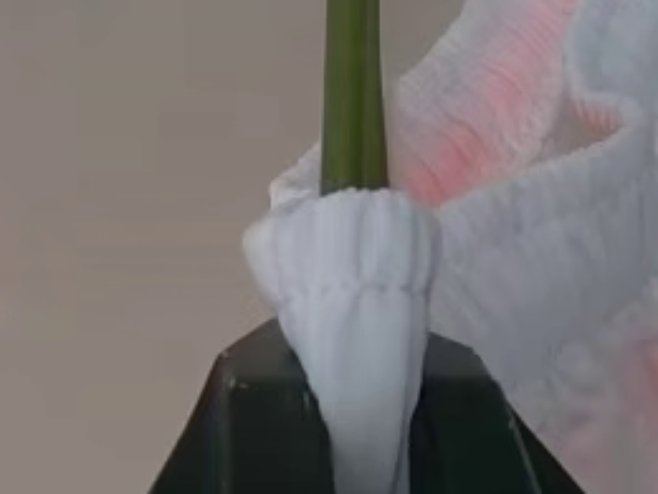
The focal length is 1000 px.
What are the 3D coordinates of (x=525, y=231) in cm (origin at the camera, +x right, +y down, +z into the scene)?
(2.0, -0.1, 10.8)

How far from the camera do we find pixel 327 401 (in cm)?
7.3

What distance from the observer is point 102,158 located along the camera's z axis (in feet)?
1.06

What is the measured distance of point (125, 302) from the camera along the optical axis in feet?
0.96

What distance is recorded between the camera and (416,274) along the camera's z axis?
0.08m

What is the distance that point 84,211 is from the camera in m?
0.32

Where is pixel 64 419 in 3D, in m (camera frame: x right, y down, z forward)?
(-0.078, 0.051, 0.287)

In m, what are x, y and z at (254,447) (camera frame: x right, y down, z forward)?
(-0.005, 0.014, 0.068)

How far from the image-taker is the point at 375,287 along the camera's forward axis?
76 millimetres

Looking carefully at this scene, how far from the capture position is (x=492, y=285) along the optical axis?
0.340 ft

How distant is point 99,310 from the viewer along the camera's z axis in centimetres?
29.7

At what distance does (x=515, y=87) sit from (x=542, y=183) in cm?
4.3

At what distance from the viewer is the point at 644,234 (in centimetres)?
13.1
